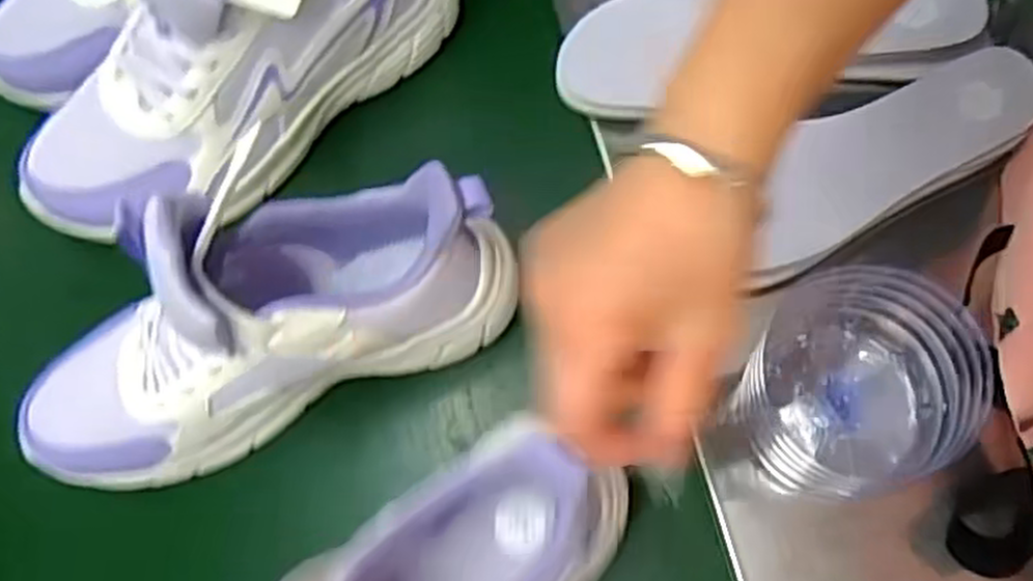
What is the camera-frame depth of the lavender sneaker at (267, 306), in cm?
41.6
